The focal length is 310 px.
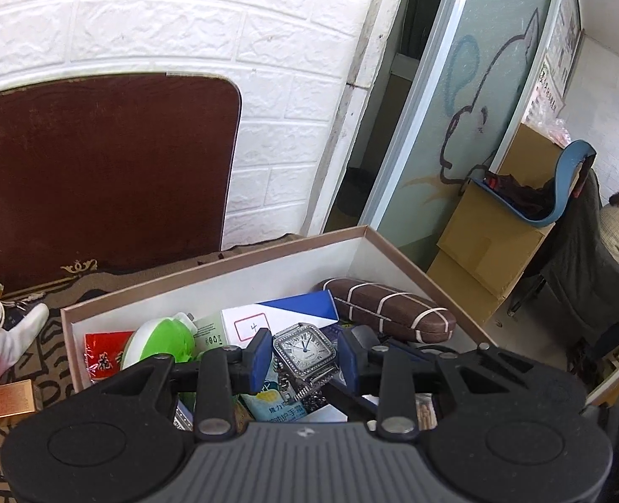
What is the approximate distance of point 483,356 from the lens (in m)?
0.167

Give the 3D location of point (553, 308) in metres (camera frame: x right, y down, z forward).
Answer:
(1.571, 0.356, 1.528)

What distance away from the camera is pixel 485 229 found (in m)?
0.898

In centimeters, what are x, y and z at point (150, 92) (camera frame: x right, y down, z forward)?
(-15.2, -15.4, 24.3)

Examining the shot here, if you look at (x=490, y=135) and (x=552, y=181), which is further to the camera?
(x=490, y=135)

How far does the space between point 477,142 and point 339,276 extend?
2.774 ft

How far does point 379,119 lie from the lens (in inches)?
70.26

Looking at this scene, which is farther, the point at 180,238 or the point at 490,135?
the point at 490,135

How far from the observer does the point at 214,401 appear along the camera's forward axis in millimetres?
68

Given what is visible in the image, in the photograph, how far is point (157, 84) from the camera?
0.796 feet

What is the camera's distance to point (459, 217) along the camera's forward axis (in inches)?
38.24

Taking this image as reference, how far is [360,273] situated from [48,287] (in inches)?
14.69

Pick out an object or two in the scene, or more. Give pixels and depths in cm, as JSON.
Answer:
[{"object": "watch", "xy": [306, 350], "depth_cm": 13.9}]

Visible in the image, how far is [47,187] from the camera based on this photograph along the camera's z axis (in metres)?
0.222

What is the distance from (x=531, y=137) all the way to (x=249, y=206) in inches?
44.33

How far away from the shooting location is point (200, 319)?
0.733 ft

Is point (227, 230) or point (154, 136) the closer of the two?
point (154, 136)

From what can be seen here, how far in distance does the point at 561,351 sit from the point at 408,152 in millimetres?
1523
